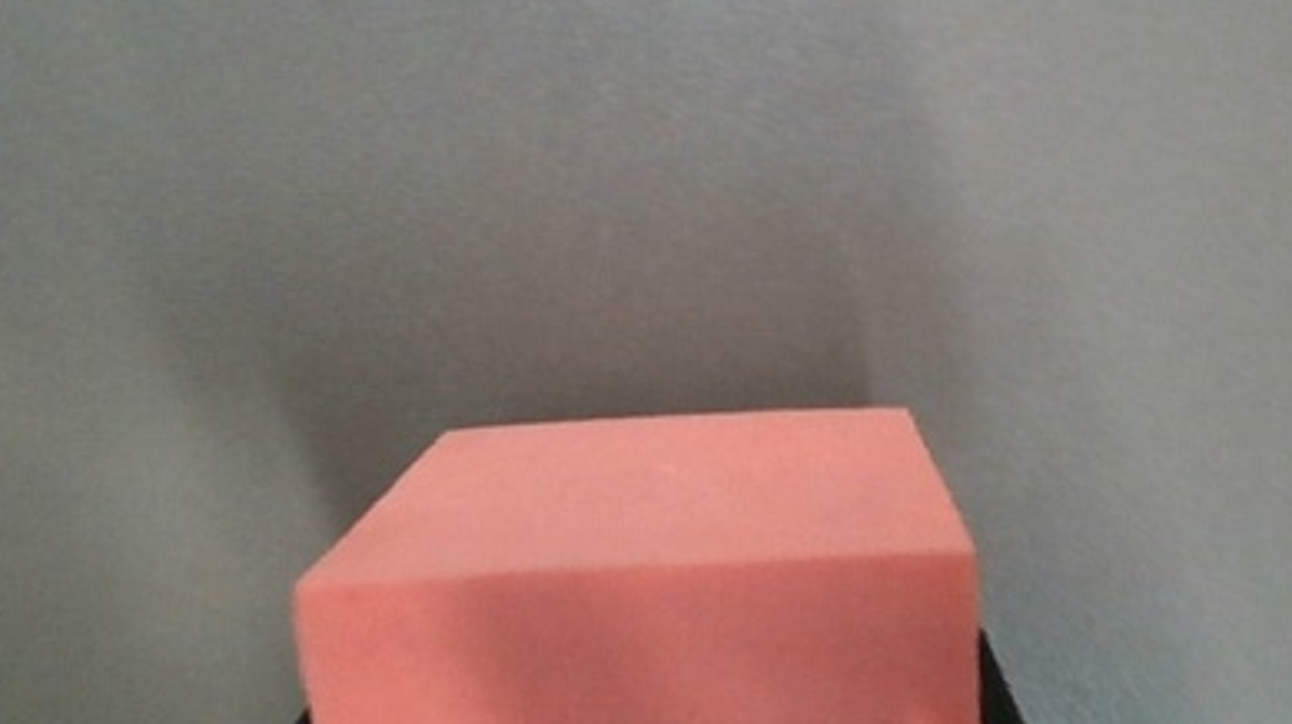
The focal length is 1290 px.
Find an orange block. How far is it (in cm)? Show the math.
Location: (642, 669)
Edge pixels: (313, 712), (978, 712)
Apparent size = 978 − 313 = 665 px
Real size ≈ 6.1 cm
Depth = focal length × real size ÷ apparent size = 1290 × 6.1 ÷ 665 = 11.8 cm
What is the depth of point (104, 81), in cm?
17.8
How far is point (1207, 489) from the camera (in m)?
0.187
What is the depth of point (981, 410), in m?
0.185
